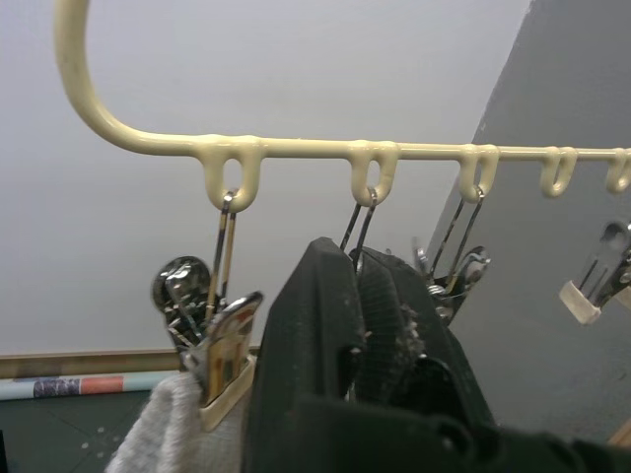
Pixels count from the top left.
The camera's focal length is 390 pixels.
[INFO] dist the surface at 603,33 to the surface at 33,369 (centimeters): 130.0
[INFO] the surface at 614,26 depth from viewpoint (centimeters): 63.8
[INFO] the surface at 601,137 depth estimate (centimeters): 69.1
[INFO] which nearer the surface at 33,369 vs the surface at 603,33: surface at 603,33
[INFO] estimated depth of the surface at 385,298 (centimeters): 7.4
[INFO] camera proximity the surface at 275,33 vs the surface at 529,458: surface at 529,458
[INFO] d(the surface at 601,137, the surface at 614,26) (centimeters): 18.1
